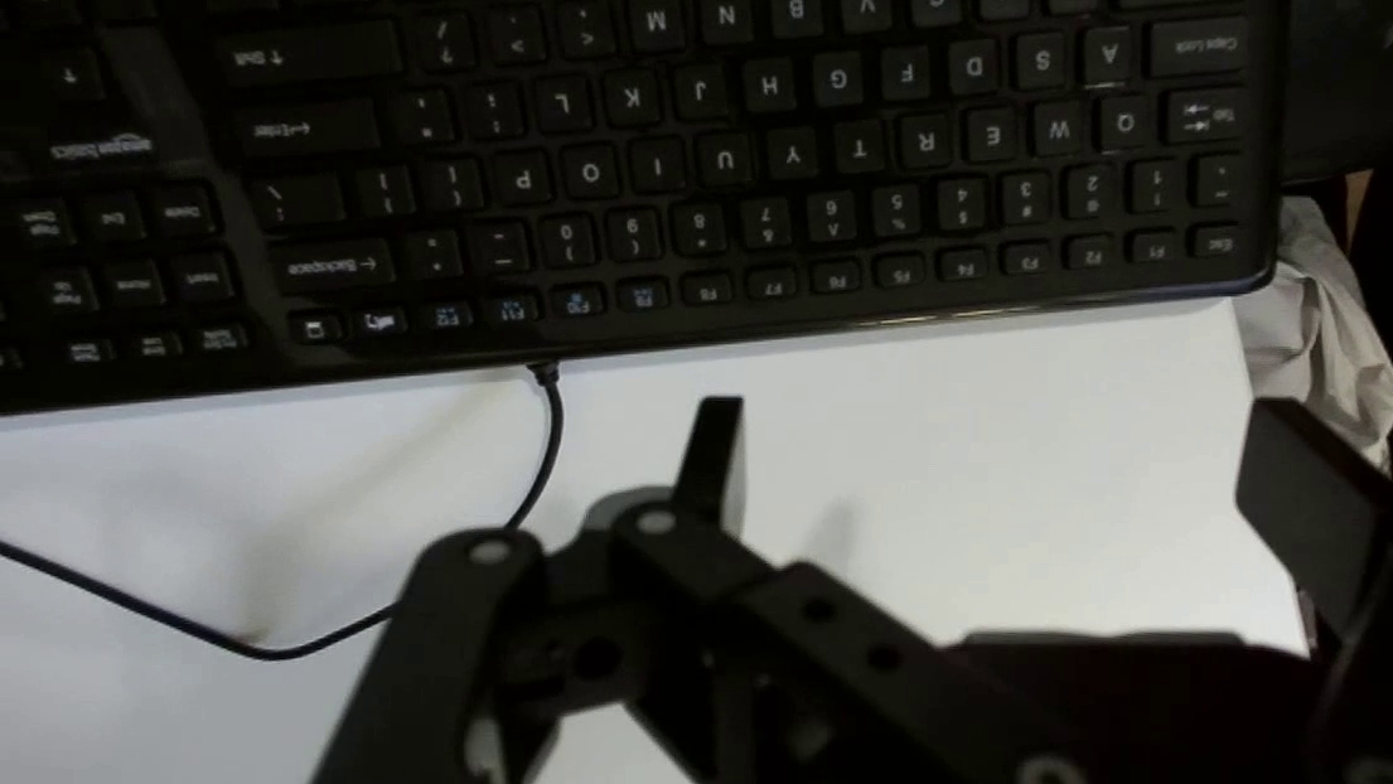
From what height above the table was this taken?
The camera is at 288 mm.
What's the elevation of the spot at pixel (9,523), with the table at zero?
It's 0 mm up.
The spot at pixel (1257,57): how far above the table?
Its height is 22 mm.
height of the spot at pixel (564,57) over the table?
It's 21 mm up.
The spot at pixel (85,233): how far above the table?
It's 24 mm up.
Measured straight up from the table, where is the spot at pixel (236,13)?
Its height is 22 mm.
